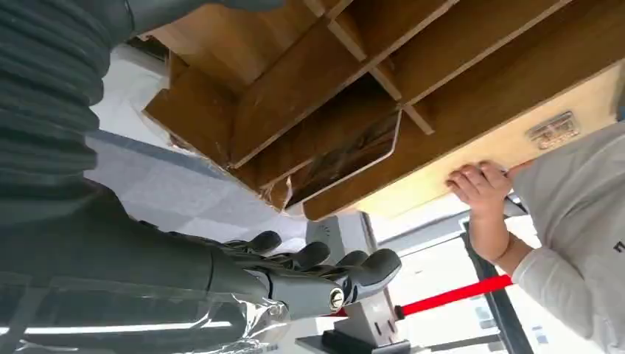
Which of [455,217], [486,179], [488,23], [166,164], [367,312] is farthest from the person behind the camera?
[455,217]

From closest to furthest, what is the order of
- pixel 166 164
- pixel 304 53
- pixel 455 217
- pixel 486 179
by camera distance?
pixel 304 53
pixel 486 179
pixel 166 164
pixel 455 217

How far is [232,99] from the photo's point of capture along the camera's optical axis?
0.725 feet

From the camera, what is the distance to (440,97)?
0.17 metres

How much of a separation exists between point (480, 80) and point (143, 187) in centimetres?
187.4

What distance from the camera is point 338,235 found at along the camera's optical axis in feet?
4.37

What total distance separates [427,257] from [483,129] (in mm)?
3741

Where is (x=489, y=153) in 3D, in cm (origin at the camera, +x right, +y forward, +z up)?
(27.1, 48.8, 3.9)

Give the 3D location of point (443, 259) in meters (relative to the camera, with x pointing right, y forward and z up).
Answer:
(1.415, 3.451, -0.868)

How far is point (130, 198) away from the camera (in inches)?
70.66

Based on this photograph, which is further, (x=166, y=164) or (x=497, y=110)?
(x=166, y=164)

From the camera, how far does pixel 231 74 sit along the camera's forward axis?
8.30 inches

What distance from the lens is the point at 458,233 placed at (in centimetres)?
325.2

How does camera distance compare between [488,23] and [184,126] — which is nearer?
[488,23]

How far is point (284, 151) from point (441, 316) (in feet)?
12.45

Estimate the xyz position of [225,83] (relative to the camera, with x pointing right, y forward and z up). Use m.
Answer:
(-0.059, 0.217, 0.065)

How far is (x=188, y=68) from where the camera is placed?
203mm

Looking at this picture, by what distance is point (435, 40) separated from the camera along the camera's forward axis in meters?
0.15

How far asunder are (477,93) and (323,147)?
8.3 centimetres

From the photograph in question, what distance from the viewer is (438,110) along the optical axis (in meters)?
0.17

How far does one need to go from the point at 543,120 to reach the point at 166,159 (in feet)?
5.03

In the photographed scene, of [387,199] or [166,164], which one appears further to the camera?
[166,164]

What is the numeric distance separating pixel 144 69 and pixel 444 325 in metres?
3.84
